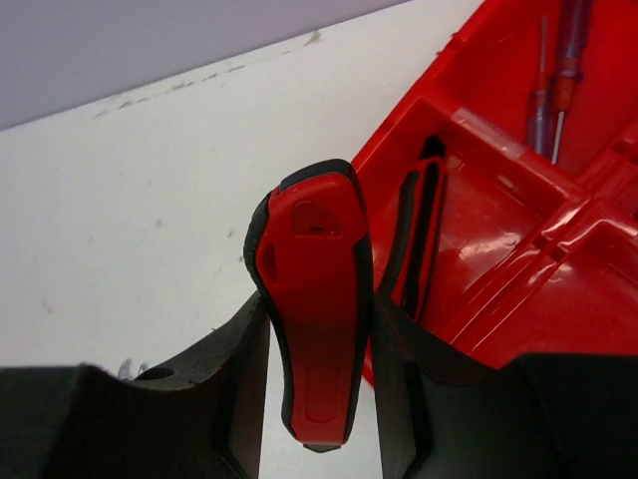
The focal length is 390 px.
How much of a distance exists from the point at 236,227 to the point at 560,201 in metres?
0.262

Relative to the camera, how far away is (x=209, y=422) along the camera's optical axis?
0.062 m

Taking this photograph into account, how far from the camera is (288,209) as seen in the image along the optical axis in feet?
0.339

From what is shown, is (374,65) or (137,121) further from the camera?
(137,121)

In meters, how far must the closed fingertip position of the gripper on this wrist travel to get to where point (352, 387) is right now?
0.037

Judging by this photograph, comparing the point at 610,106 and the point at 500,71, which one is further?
the point at 500,71

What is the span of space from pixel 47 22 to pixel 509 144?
15.48 inches

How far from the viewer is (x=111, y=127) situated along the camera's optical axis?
444mm

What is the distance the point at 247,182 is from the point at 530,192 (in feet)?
0.787

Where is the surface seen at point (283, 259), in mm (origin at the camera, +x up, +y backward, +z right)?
(-5, -114, -12)

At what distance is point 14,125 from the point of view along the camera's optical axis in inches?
19.76

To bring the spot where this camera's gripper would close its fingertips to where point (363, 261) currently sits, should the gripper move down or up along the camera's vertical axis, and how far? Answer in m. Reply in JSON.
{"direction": "up", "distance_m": 0.017}

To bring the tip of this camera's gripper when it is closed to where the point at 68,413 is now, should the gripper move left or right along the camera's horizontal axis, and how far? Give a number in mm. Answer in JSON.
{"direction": "left", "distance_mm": 20}

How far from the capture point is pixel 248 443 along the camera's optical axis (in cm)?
9.4

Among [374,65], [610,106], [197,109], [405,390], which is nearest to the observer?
[405,390]

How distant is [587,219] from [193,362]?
0.675 feet

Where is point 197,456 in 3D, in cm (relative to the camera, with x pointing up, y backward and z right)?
(-3.4, -6.1, -2.0)

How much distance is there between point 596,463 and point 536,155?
0.716 feet

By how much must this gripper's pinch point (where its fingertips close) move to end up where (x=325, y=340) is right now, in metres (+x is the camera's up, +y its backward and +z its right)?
(-0.011, 0.013, 0.003)

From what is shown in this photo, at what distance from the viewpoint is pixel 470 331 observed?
0.217 m

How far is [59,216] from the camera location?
45.5cm

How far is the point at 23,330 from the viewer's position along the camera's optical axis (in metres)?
0.452

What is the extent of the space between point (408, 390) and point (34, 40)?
458mm

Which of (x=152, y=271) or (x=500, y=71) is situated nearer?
(x=500, y=71)

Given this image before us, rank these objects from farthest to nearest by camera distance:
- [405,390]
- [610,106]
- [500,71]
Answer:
[500,71] → [610,106] → [405,390]

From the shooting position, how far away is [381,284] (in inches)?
11.18

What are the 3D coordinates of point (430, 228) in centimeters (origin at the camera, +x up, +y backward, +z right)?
(1.0, -28.7, 7.8)
